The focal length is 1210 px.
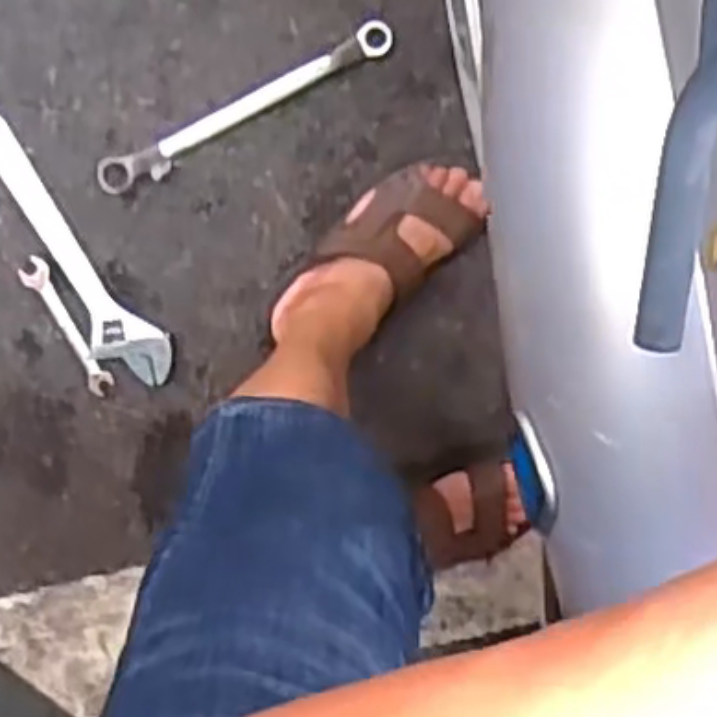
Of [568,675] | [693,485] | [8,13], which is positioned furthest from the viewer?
[8,13]

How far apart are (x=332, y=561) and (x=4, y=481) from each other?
0.667 m

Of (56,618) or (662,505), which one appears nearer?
(662,505)

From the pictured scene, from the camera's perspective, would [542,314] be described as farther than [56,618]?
No

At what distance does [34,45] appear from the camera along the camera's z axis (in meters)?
1.115

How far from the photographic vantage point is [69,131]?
1.124 meters

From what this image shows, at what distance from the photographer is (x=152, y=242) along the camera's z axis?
115.3 centimetres

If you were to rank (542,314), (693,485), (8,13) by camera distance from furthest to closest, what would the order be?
(8,13)
(542,314)
(693,485)

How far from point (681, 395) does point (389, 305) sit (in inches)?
22.17

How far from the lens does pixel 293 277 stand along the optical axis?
1152mm

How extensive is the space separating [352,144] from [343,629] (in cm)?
66.3

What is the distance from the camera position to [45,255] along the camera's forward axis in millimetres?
1143

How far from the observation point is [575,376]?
0.571m

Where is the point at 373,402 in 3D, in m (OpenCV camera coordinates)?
(0.015, 0.044, 1.194)

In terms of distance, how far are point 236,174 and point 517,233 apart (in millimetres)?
572

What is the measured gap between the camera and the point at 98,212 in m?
1.140

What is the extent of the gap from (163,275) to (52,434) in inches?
7.33

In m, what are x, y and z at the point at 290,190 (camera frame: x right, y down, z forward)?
(-0.064, -0.158, 1.145)

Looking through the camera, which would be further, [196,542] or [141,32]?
[141,32]

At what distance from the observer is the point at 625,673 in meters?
0.296

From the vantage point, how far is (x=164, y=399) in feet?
3.851

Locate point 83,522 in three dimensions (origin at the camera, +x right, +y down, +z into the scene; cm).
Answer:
(-26.8, 16.1, 119.6)

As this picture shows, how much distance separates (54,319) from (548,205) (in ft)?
2.202
